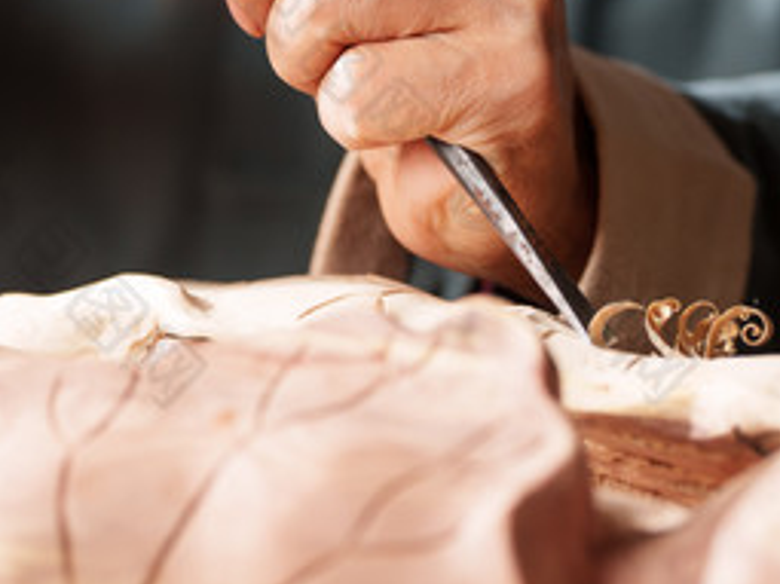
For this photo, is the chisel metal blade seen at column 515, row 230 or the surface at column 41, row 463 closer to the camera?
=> the surface at column 41, row 463
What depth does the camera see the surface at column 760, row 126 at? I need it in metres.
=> 0.738 m
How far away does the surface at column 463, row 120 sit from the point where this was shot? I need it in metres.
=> 0.635 m
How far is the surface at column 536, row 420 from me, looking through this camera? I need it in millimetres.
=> 501 mm
